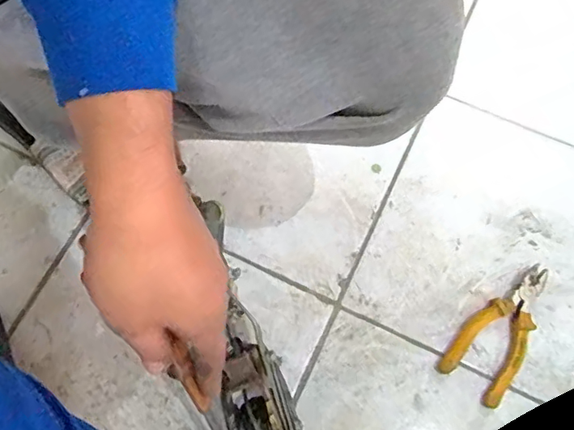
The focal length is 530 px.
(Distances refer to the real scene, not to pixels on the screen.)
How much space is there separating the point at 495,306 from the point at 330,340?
181 mm

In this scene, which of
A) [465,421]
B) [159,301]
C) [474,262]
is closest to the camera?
[159,301]

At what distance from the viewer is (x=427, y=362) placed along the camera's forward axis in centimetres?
56.3

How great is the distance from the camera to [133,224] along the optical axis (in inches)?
10.06

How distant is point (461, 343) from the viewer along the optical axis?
22.12 inches

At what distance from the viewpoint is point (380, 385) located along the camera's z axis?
0.56 meters

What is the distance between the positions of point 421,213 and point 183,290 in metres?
0.41

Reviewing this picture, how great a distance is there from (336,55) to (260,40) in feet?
0.14

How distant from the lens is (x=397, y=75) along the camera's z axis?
0.27m

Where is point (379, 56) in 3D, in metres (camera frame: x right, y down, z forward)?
(0.047, -0.081, 0.270)

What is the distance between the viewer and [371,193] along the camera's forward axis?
2.059 ft

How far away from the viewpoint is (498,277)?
596 mm

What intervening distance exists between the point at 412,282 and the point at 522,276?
0.12m

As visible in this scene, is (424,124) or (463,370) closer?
(463,370)

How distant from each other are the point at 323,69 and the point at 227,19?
59 mm

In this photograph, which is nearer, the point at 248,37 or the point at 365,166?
the point at 248,37

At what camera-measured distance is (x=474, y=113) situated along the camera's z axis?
0.66 m

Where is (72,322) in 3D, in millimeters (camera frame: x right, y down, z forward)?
(-232, 117, 570)

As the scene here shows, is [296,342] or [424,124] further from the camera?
[424,124]

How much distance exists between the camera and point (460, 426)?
544mm

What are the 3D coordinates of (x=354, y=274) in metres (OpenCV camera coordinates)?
(0.076, 0.067, 0.593)

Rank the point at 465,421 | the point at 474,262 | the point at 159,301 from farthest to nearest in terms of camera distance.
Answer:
the point at 474,262, the point at 465,421, the point at 159,301

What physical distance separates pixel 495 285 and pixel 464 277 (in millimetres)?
36
